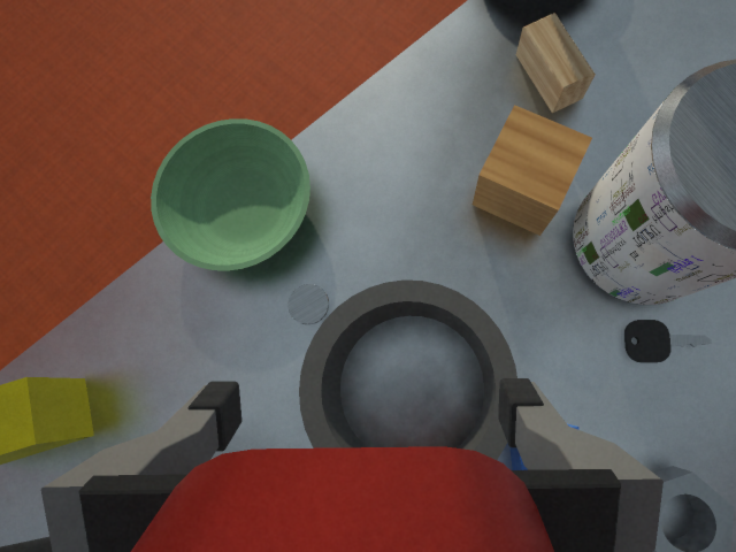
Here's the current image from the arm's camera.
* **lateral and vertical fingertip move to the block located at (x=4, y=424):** Left by 17.1 centimeters / down by 4.3 centimeters
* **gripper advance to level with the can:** 2.1 centimeters
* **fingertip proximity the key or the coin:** The coin
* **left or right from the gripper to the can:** Right
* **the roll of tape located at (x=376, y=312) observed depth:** 24.0 centimeters
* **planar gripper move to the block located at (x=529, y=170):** Right by 7.3 centimeters / up by 7.0 centimeters
